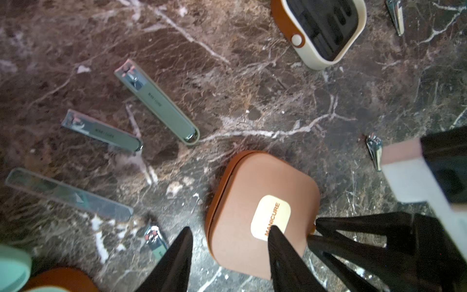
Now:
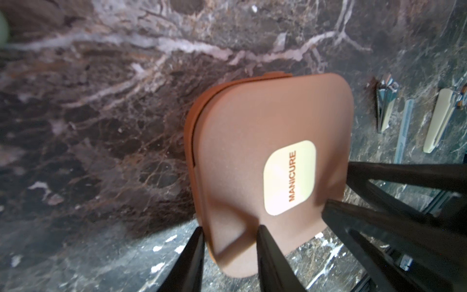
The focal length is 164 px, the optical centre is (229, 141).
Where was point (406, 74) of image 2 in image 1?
[390, 129]
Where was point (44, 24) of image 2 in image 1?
[207, 132]
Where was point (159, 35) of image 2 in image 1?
[243, 130]
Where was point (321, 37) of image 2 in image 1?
[320, 118]
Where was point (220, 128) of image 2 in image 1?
[273, 169]
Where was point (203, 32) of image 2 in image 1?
[260, 126]
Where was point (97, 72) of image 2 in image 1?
[221, 147]
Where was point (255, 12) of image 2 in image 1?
[283, 113]
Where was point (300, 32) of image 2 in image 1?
[308, 118]
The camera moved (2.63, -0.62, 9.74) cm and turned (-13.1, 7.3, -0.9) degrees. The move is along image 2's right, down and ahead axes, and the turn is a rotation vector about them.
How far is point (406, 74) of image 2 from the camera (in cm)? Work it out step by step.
In image 1: (390, 129)
Lens distortion: small
Without the rotation = (390, 129) rotated by (13.1, -7.3, 0.9) degrees = (359, 96)
Disparity in x = 359 - 406 = -47 px
Pixels from centre = 359 - 229 = 130 px
Depth = (focal length * move right - pixels from centre * move ahead) / disparity = (164 * 2.63 - 130 * 9.74) / (-47) = (431.32 - 1266.2) / (-47) = -834.88 / (-47) = 17.8 cm
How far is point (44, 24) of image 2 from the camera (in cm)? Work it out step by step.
In image 1: (207, 132)
Lens distortion: small, but non-square pixels can throw off triangulation
Depth by eye ~ 6.1 cm
